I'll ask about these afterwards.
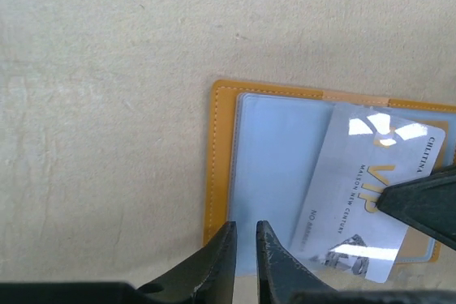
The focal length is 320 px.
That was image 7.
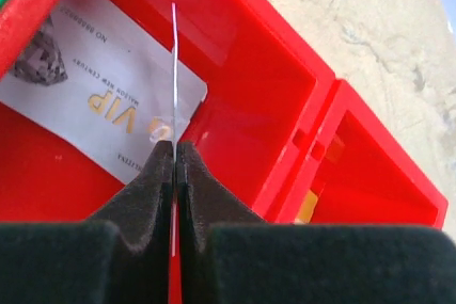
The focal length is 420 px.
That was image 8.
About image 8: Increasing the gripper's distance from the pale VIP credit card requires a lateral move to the right.
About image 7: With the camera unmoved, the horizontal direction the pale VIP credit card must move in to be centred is left.
